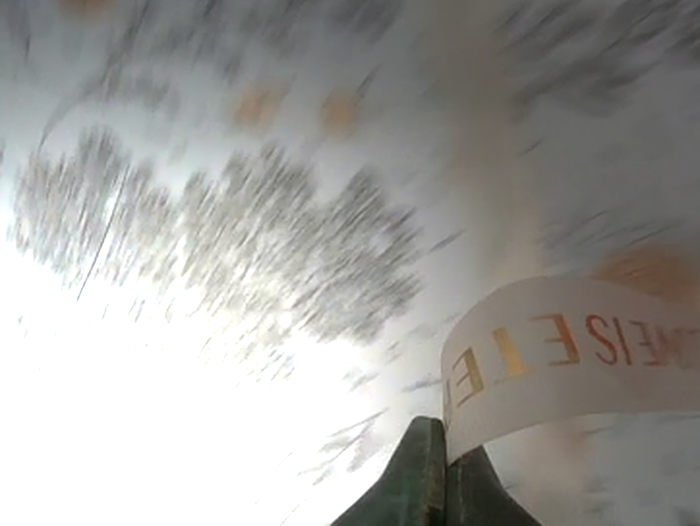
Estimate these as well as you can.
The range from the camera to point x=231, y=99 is 26.6 centimetres.
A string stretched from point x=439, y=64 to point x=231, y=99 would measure 7.1 centimetres.
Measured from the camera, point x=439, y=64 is 25.1 centimetres away.
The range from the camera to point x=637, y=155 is 24.2 centimetres.
